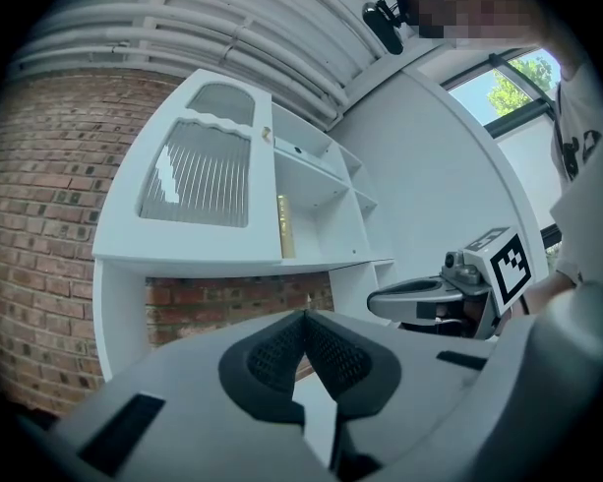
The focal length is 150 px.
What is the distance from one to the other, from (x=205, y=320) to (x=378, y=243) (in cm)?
93.9

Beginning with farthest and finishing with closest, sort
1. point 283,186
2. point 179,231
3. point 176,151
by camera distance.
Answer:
point 283,186, point 176,151, point 179,231

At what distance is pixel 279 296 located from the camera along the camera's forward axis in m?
0.645

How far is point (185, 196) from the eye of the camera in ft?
0.717

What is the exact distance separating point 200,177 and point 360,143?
142.4 centimetres

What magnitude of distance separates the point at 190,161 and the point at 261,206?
0.174 meters

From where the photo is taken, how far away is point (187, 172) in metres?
0.228

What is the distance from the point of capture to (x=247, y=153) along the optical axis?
0.316m

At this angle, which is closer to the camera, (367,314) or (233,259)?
(233,259)

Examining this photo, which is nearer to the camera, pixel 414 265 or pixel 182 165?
pixel 182 165

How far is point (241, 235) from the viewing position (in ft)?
0.820

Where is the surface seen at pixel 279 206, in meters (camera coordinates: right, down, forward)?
(-0.071, -0.115, 0.476)

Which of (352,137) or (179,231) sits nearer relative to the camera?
(179,231)

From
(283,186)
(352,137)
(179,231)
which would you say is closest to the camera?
(179,231)

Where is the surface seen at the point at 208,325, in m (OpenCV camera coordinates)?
(-0.331, 0.299, 0.437)

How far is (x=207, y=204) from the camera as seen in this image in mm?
239

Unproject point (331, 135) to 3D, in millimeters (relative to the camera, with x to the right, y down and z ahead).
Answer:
(342, -1197, 1445)

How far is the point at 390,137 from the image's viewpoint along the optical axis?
0.954 meters

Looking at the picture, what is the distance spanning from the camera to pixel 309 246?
0.737 metres

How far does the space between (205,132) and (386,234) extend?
0.938 m

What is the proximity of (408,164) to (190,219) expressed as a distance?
1.264 m

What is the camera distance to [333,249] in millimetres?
714

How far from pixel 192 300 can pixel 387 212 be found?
1.217m
